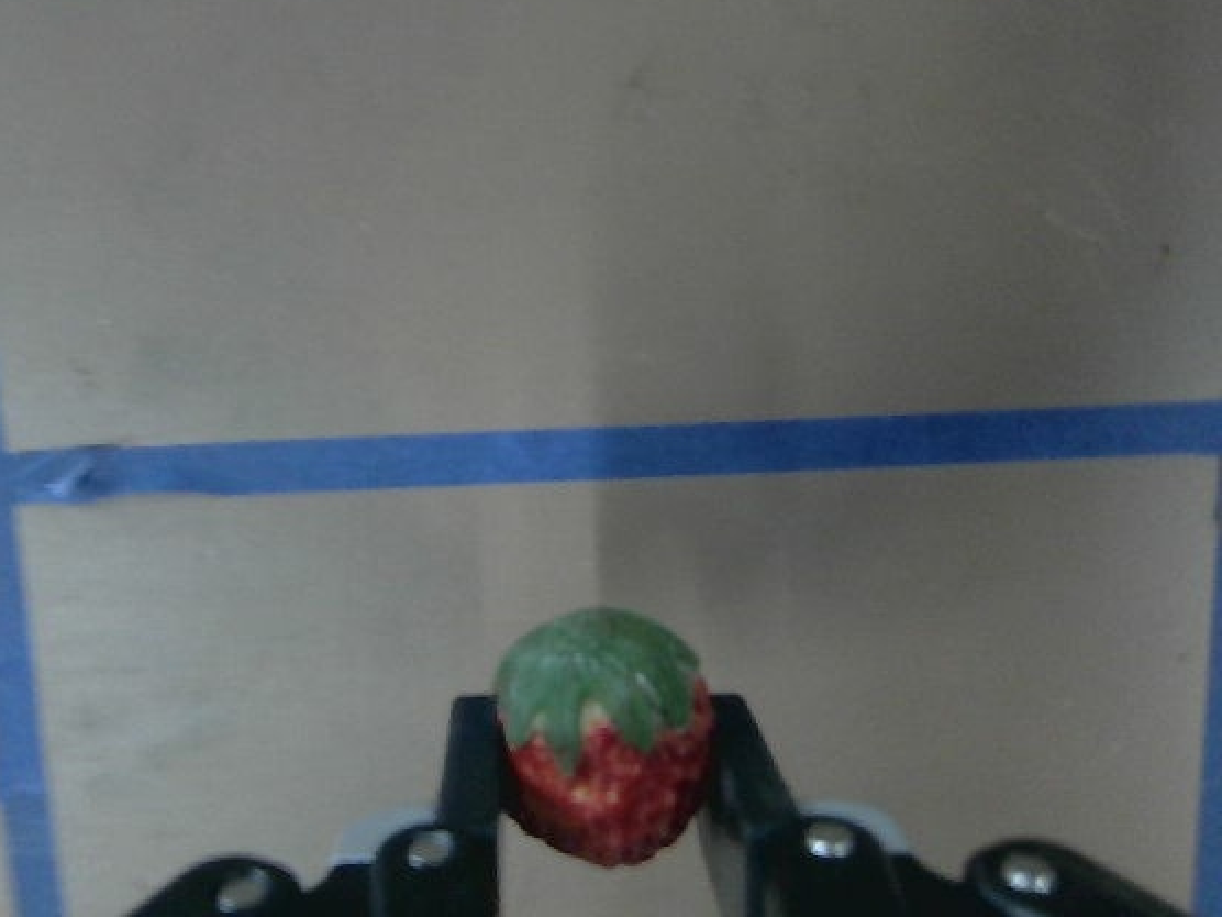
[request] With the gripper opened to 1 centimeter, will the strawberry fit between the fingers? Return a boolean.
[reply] False
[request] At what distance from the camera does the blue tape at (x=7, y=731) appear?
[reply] ~19.2 centimeters.
